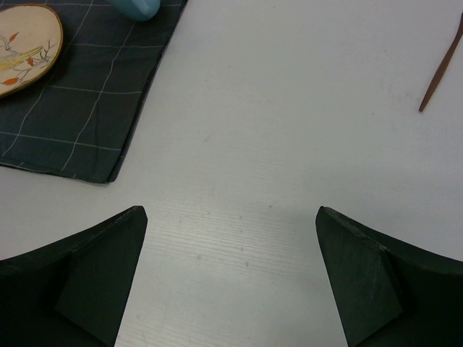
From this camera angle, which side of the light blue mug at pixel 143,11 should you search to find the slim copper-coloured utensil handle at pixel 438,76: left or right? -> right
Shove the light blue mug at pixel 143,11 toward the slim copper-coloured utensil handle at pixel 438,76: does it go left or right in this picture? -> right
